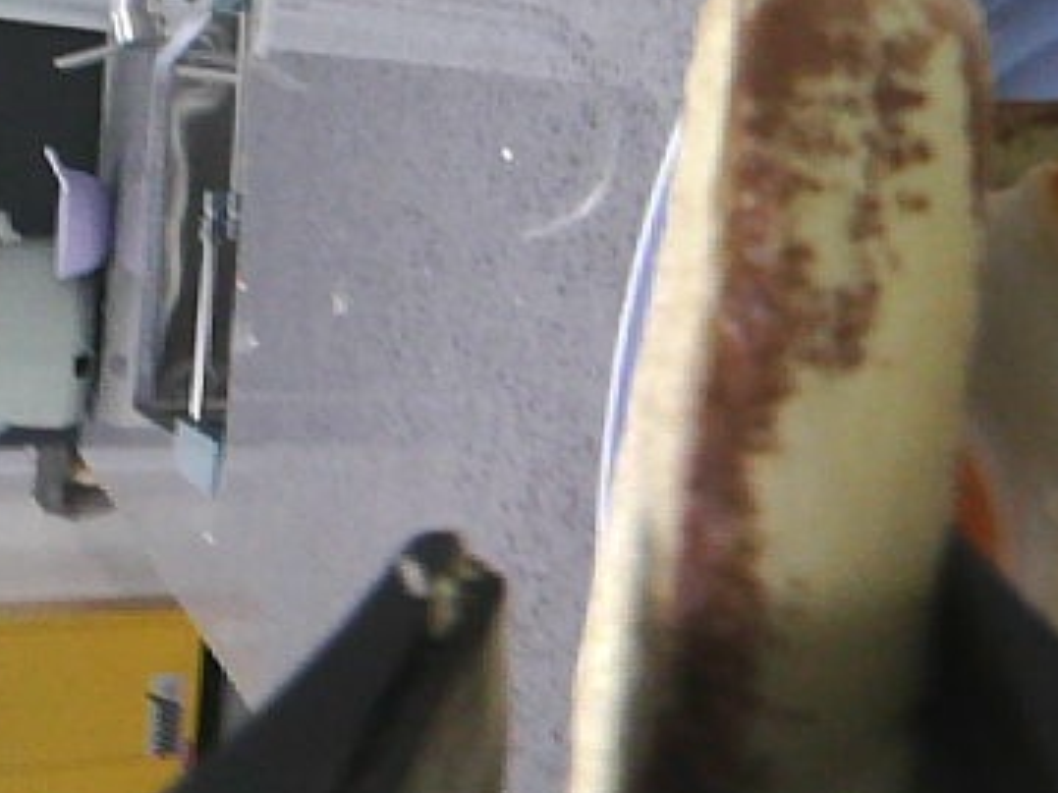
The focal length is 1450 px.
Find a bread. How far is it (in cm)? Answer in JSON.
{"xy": [782, 505], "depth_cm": 9.2}
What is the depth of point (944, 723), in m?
0.09
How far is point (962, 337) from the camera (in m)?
0.10
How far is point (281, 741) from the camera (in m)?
0.08
